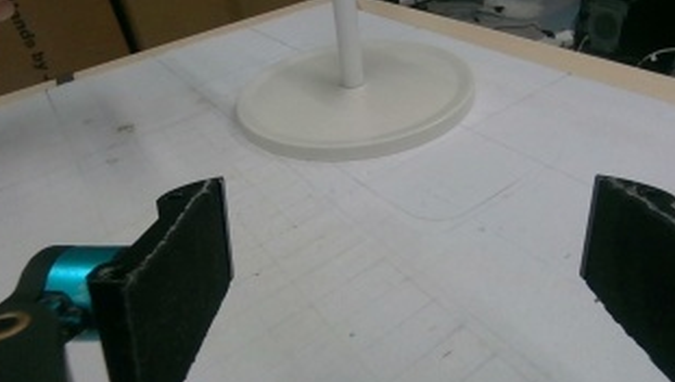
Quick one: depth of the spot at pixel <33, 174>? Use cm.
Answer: ~38.8 centimetres
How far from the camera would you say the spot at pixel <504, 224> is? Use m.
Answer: ~0.265 metres
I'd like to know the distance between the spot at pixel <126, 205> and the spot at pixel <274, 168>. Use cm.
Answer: ~10.5 centimetres
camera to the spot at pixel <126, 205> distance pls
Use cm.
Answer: ~33.5 centimetres
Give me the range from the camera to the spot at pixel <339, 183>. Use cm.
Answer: ~32.0 centimetres
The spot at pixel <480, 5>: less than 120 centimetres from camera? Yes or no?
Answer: no
